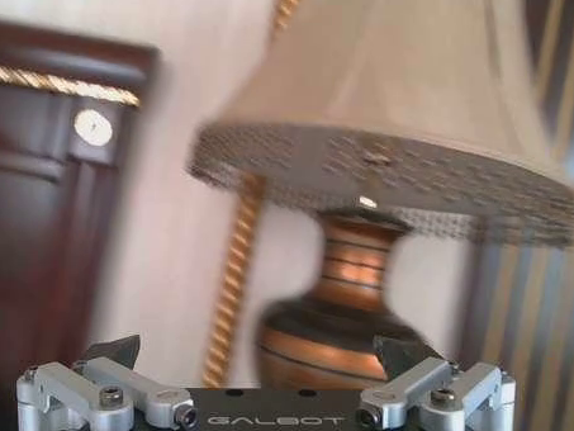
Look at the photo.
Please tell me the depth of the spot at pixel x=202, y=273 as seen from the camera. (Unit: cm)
The depth is 74.7cm.
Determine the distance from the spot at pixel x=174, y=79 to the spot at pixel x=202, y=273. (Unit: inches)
Close to 12.0in.
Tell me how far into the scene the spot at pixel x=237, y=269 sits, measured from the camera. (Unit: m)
I'd estimate 0.725m.
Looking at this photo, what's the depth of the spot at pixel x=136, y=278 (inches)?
29.1in.
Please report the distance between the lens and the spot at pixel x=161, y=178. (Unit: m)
About 0.754m.
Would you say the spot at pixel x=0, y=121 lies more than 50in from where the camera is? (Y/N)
N
